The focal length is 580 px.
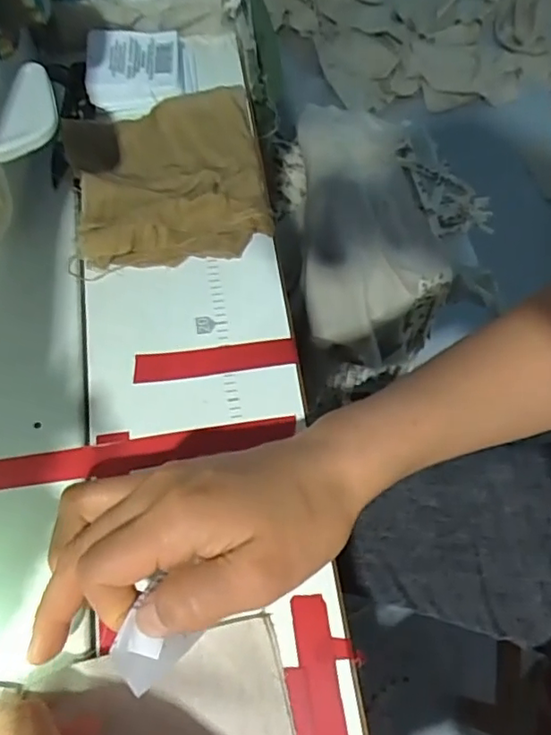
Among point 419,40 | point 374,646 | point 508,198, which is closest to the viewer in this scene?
point 374,646

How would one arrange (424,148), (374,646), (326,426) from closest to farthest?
(326,426), (424,148), (374,646)

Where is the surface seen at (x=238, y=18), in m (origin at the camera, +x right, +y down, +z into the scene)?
(-0.028, -0.259, 0.431)

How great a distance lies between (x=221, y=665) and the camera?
272 mm

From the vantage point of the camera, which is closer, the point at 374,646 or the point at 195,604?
the point at 195,604

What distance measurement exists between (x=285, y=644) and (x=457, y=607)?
0.26 metres

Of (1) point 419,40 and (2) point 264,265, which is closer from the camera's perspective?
(2) point 264,265

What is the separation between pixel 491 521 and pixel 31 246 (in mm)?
402

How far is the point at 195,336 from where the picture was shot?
1.122ft

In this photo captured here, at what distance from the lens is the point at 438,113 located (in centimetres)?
148.6

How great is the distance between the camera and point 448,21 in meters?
1.57

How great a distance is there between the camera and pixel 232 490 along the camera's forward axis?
9.37 inches

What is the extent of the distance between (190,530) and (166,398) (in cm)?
11.3

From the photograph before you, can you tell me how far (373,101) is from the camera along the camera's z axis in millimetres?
1474

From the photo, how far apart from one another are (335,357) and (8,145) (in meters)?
0.54

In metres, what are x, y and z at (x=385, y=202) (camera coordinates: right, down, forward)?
(0.141, -0.213, 0.748)

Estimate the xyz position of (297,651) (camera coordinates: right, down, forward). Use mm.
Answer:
(11, 136, 279)

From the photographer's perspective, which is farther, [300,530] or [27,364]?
[27,364]

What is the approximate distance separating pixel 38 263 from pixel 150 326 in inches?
4.08

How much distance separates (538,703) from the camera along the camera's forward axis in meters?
0.56

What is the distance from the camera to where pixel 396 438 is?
27.3cm

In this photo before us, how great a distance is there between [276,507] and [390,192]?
61.1 centimetres

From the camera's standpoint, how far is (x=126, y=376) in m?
0.33
